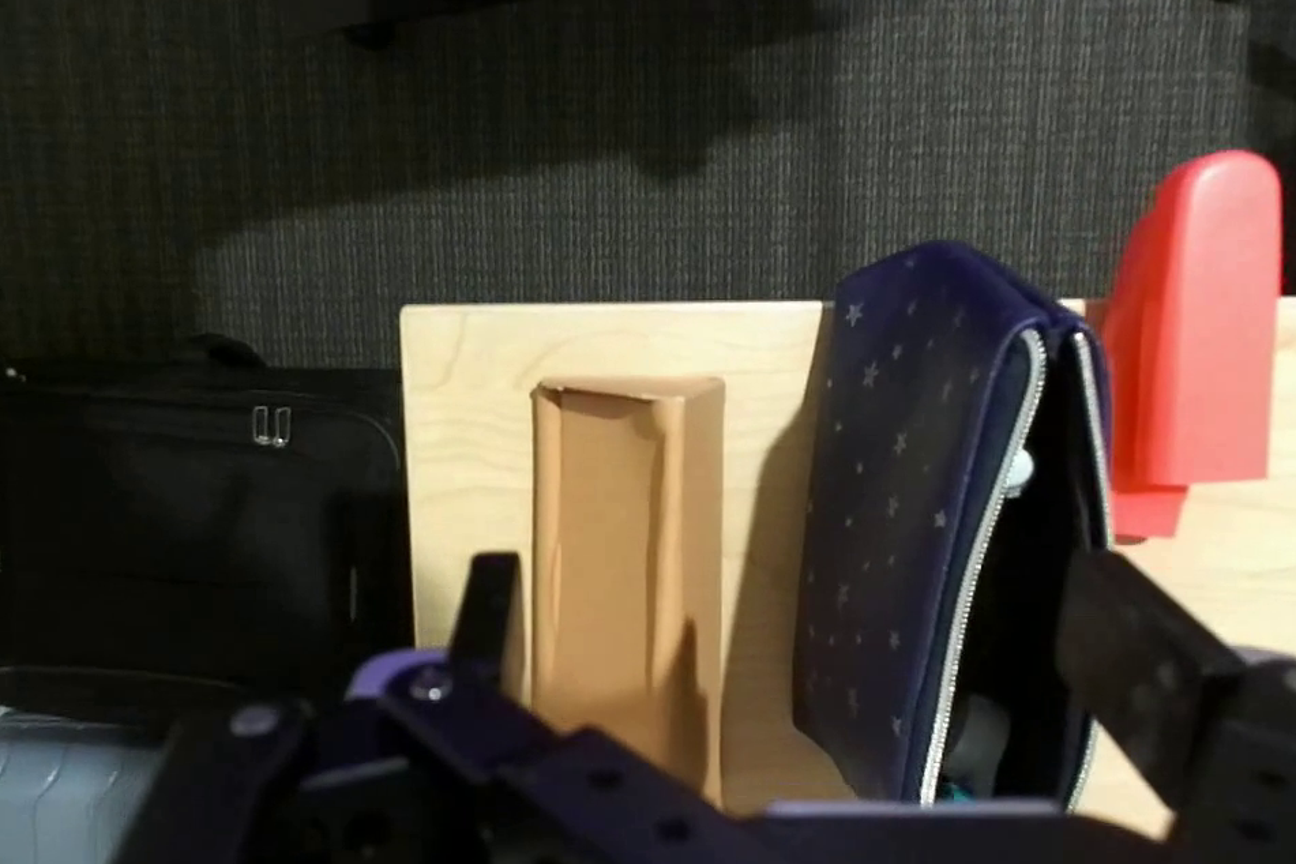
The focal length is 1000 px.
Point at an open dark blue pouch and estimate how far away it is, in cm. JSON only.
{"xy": [891, 545], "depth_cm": 27.4}
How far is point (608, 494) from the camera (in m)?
0.312
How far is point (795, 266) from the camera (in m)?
1.088
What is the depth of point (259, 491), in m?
0.902
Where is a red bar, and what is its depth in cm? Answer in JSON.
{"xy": [1219, 342], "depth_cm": 31.9}
